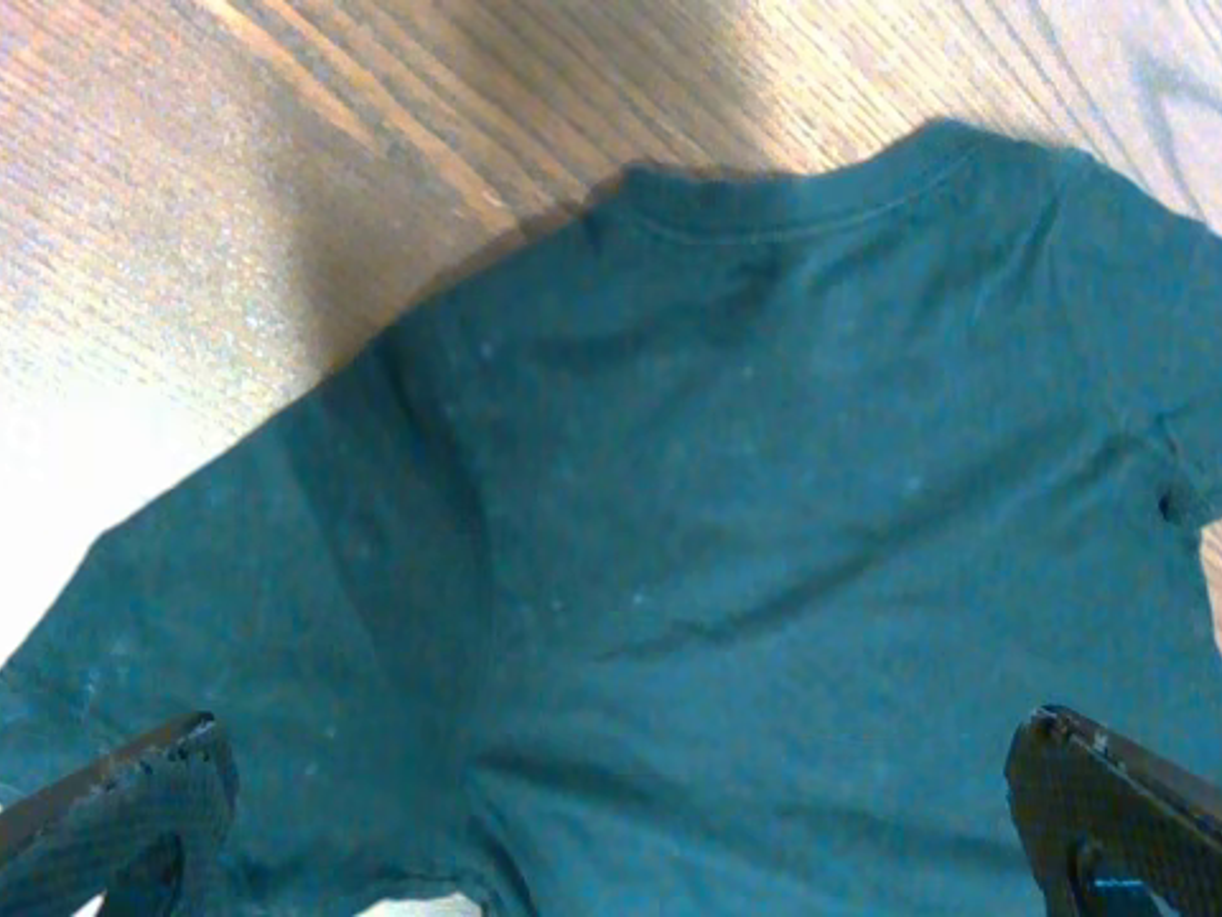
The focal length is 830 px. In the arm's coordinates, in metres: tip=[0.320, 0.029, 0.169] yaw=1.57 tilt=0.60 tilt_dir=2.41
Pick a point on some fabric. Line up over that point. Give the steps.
Fabric: pixel (622, 607)
Where the gripper would land: (383, 550)
Error right in the image ~ 0.082 m
Error up in the image ~ -0.024 m
Image right, in the arm's axes = (cos(yaw), sin(yaw)) = (cos(1.57), sin(1.57)) = (0.001, 1.000)
Image up, in the arm's axes = (-sin(yaw), cos(yaw)) = (-1.000, 0.001)
Move = error right * image right + error up * image up = 0.082 * (0.001, 1.000) + (-0.024) * (-1.000, 0.001) = (0.024, 0.082) m
Goal = tip + move = (0.320, 0.029) + (0.024, 0.082) = (0.344, 0.111) m
Distance to move = sqrt(0.024**2 + 0.082**2) = 0.085 m
Already lined up (within 0.02 m)? 0.085 >= 0.02, so no
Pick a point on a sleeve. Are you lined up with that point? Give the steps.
Sleeve: pixel (1174, 301)
Where the gripper would land: (383, 550)
Error right in the image ~ 0.379 m
Error up in the image ~ 0.106 m
Image right, in the arm's axes = (cos(yaw), sin(yaw)) = (cos(1.57), sin(1.57)) = (0.001, 1.000)
Image up, in the arm's axes = (-sin(yaw), cos(yaw)) = (-1.000, 0.001)
Move = error right * image right + error up * image up = 0.379 * (0.001, 1.000) + 0.106 * (-1.000, 0.001) = (-0.106, 0.379) m
Goal = tip + move = (0.320, 0.029) + (-0.106, 0.379) = (0.214, 0.408) m
Distance to move = sqrt((-0.106)**2 + 0.379**2) = 0.394 m
Lined up (within 0.02 m)? 0.394 >= 0.02, so no
